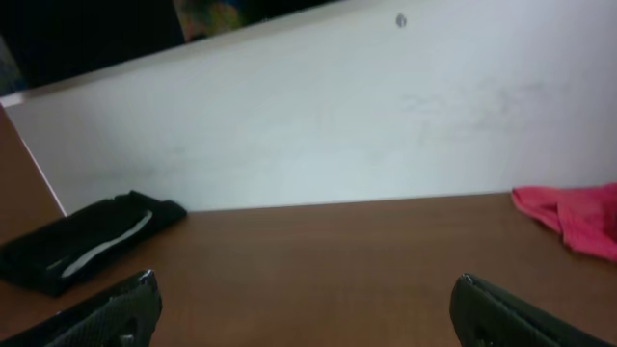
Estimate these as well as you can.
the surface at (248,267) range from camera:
547 millimeters
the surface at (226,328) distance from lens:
424 millimeters
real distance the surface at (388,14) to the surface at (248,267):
505 millimeters
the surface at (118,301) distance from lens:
73 millimeters
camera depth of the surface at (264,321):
423 millimeters
